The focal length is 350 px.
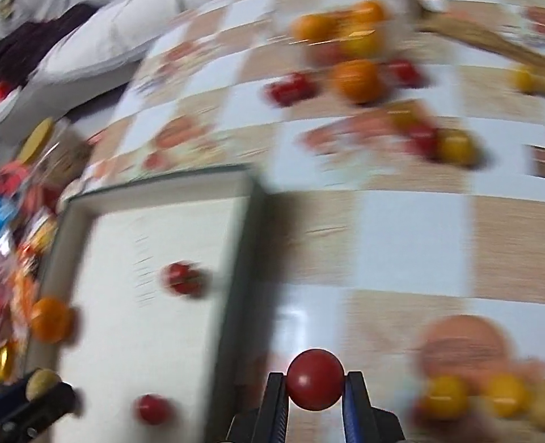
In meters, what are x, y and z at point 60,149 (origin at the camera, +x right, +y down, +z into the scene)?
(-0.428, -0.167, 0.606)

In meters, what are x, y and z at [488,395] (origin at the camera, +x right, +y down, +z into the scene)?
(0.099, 0.076, 0.122)

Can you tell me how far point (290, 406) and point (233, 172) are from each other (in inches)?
5.63

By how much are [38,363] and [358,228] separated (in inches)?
11.71

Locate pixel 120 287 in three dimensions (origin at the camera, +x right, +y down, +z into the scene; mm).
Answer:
(-122, 47, 255)

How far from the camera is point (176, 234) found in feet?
0.832

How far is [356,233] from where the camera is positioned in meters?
0.199

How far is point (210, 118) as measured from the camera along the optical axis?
308mm

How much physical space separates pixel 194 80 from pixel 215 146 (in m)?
0.126

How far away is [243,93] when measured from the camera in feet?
1.010

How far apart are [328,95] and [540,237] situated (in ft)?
0.607

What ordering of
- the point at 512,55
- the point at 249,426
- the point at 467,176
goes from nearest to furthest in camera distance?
the point at 249,426 → the point at 467,176 → the point at 512,55

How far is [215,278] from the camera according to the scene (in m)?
0.221

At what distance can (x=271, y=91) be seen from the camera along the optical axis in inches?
10.59

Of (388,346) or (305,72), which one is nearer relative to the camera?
(388,346)

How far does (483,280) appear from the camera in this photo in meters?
0.157

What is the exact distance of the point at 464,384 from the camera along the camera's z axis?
0.128 metres

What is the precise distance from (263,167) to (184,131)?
0.109 meters

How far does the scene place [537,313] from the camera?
137 millimetres

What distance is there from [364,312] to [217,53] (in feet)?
1.097

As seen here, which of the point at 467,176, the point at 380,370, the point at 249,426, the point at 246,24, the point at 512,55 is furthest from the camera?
the point at 246,24

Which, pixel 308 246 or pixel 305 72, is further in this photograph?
pixel 305 72

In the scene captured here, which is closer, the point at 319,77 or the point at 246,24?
the point at 319,77
